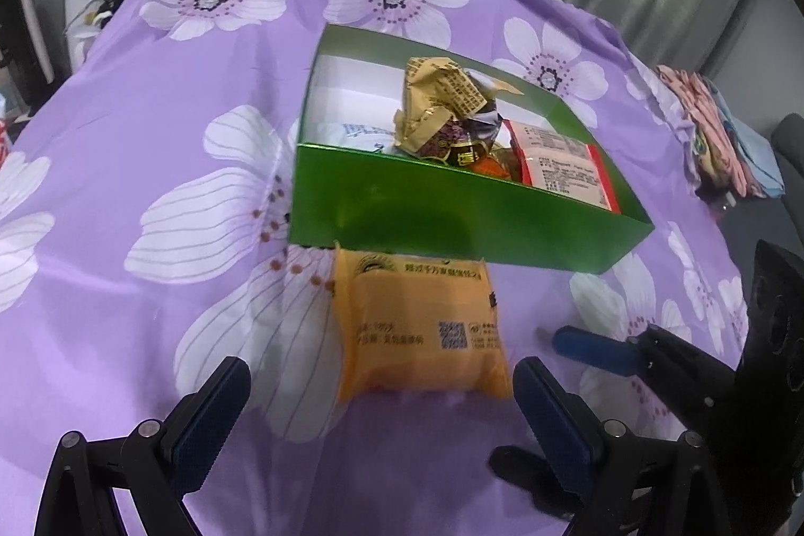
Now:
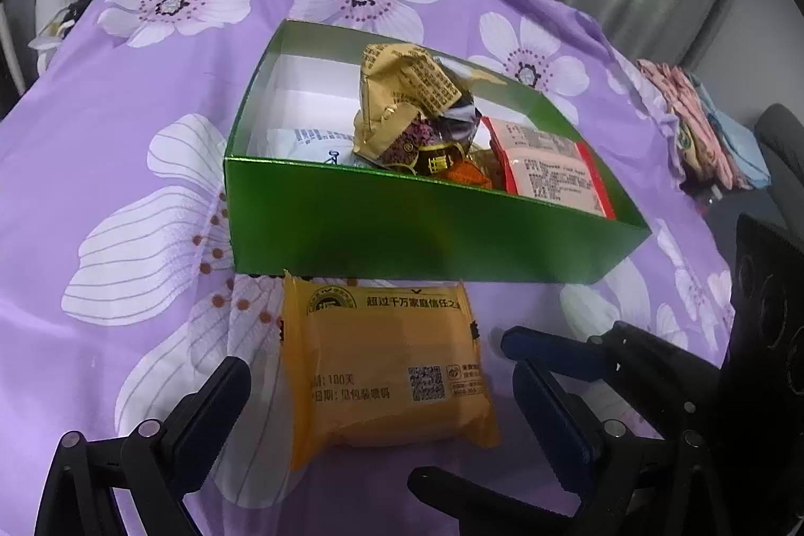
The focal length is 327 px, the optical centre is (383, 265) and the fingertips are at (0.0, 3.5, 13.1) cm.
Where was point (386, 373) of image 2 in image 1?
[420, 324]
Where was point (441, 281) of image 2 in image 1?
[466, 257]
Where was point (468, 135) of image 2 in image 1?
[491, 135]
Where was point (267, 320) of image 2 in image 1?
[317, 283]
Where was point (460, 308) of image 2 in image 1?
[481, 279]
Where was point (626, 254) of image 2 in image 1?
[631, 247]
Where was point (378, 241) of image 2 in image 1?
[415, 220]
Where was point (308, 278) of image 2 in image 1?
[353, 249]
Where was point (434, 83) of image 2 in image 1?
[464, 92]
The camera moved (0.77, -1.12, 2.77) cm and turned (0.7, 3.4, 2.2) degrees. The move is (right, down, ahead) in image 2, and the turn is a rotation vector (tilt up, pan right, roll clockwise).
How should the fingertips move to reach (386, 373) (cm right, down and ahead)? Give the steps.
In image 1: (420, 324)
Lens distortion: small
Corrected for the turn = (420, 324) rotated by (-0.7, -3.4, -2.2) degrees = (403, 327)
Disparity in y = 327 − 373 = -46 px
Pixels from centre = 327 − 265 = 62 px
Depth = (focal length × move down − pixels from centre × move ahead) ÷ disparity = (327 × (-1.12) − 62 × 2.77) ÷ (-46) = (-366.24 − 171.74) ÷ (-46) = -537.98 ÷ (-46) = 11.7 cm
Right of the camera = (x − centre x) × depth ÷ focal length = (386 − 383) × 11.7 ÷ 327 = 0.1 cm
Down from the camera = (y − centre y) × depth ÷ focal length = (373 − 265) × 11.7 ÷ 327 = 3.9 cm
From the fingertips = (right, down, depth) − fingertips = (0.1, 3.9, 11.7) − (0.0, 3.5, 13.1) = (0.1, 0.4, -1.4) cm
If I closed now, would that point be between the fingertips? yes
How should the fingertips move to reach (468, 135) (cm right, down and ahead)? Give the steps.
In image 1: (491, 135)
Lens distortion: too large to triangulate
Depth by eye ≈ 12.7 cm
Right of the camera ≈ 3.6 cm
Down from the camera ≈ -5.5 cm
From the fingertips = (right, down, depth) − fingertips = (3.6, -5.5, 12.7) − (0.0, 3.5, 13.1) = (3.6, -9.0, -0.4) cm
If I closed now, would that point be between the fingertips? no
